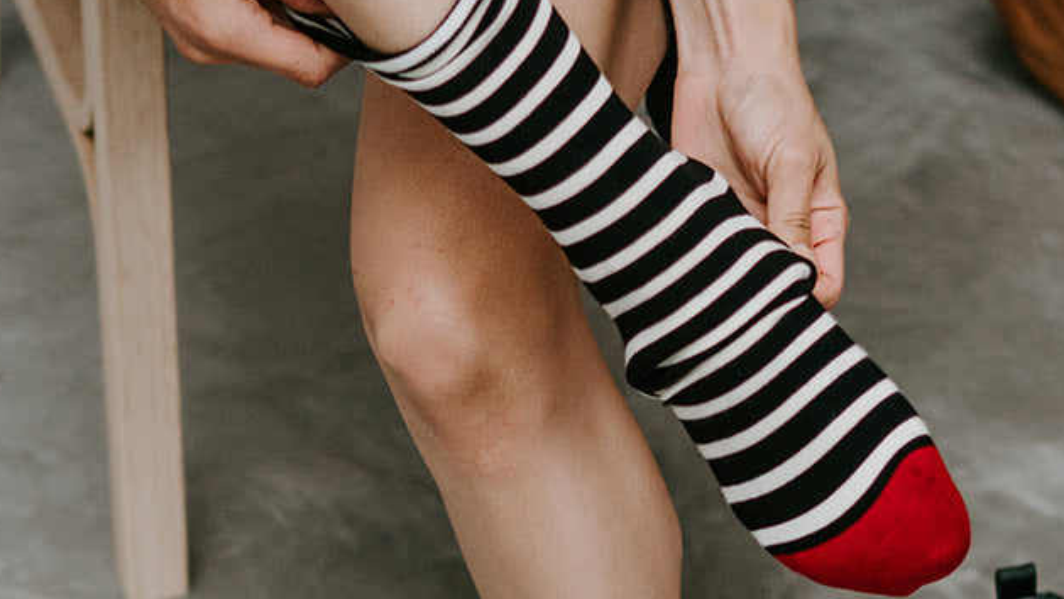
What distance is the striped sock at (694, 295) from the camera at, in cm? Format: JSON
=> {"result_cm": 104.5}
